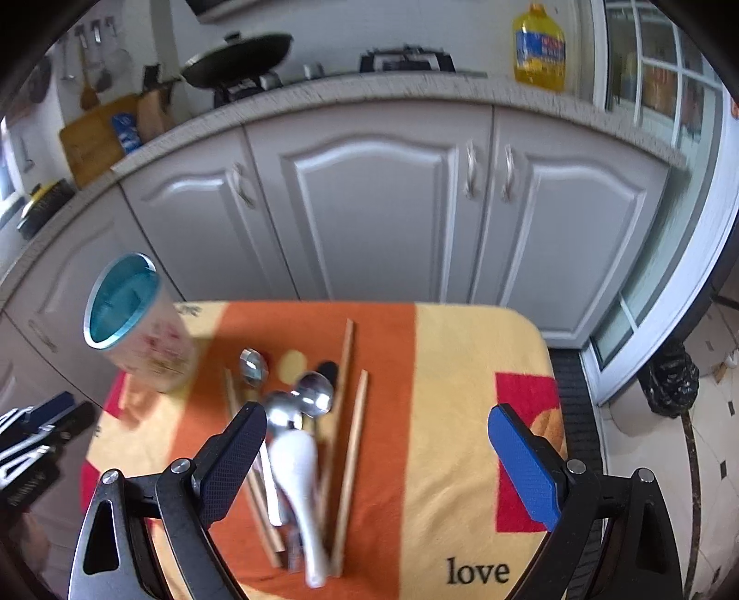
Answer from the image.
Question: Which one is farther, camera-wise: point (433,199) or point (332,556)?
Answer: point (433,199)

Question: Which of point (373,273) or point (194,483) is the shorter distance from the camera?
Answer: point (194,483)

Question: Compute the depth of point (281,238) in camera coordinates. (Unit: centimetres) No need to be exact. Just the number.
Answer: 60

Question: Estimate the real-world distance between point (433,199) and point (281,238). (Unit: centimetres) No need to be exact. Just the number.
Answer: 34

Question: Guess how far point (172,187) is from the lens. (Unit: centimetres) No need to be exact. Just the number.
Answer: 49

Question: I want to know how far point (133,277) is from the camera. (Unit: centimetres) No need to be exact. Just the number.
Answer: 26

